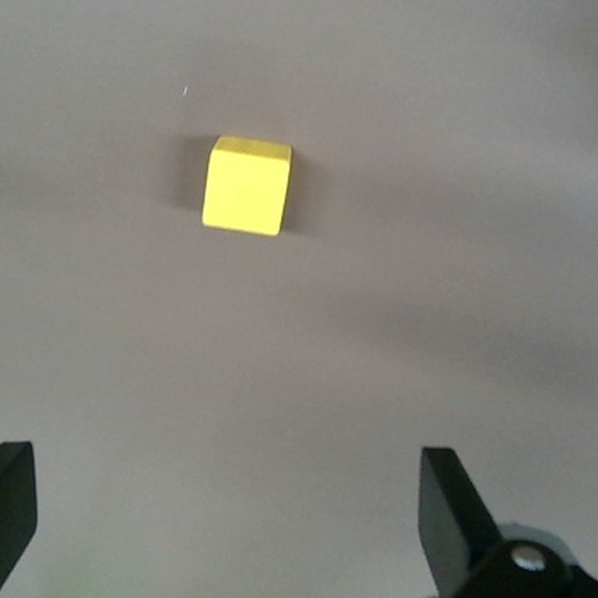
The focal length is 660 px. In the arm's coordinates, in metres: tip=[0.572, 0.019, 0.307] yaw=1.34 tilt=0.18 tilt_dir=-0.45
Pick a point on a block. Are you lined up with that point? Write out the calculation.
Block: at (248, 187)
Spot straight below the gripper: (271, 201)
Error right in the image ≈ -0.014 m
Error up in the image ≈ 0.009 m
Image right, in the arm's axes = (cos(yaw), sin(yaw)) = (cos(1.34), sin(1.34)) = (0.229, 0.973)
Image up, in the arm's axes = (-sin(yaw), cos(yaw)) = (-0.973, 0.229)
Move = error right · image right + error up · image up = -0.014 · (0.229, 0.973) + 0.009 · (-0.973, 0.229) = (-0.012, -0.012) m
New position = tip + move = (0.572, 0.019) + (-0.012, -0.012) = (0.560, 0.007) m
Length of the move = √((-0.012)² + (-0.012)²) = 0.017 m
Lined up (within 0.02 m)? 0.017 < 0.02, so yes
